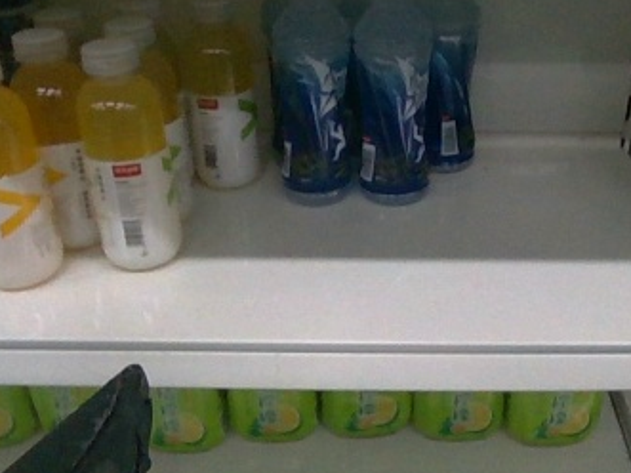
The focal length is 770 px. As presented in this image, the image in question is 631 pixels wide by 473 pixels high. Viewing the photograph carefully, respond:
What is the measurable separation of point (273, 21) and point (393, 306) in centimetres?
30.3

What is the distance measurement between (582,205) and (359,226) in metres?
0.223

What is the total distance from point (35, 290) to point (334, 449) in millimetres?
358

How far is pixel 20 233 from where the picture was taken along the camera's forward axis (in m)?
0.613

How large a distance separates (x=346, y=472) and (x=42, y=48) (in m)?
0.500

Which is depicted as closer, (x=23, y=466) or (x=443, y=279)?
(x=23, y=466)

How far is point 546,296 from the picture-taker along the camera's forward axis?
0.603 metres

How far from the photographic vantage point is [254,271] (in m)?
0.652

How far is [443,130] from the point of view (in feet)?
2.505

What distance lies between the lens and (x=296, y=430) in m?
0.824

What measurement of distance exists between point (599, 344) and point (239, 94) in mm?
401

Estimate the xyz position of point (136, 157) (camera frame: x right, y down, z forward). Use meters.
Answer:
(-0.138, -0.062, 0.602)

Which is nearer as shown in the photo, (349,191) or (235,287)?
(235,287)

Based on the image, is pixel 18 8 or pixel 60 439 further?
pixel 18 8

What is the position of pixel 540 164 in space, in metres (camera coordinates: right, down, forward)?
(0.243, -0.078, 0.801)

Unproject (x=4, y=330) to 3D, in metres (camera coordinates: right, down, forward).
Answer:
(-0.235, 0.071, 0.601)

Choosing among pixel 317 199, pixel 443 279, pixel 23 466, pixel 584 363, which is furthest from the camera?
pixel 317 199

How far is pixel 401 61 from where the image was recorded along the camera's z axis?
66.9 cm

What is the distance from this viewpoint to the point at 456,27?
709 mm

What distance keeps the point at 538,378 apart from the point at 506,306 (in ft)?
0.214

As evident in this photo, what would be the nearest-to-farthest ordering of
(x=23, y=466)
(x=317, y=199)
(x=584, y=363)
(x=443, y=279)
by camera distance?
(x=23, y=466) → (x=584, y=363) → (x=443, y=279) → (x=317, y=199)

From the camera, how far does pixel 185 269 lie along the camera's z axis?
25.81 inches

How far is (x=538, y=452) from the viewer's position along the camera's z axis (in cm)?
79.9
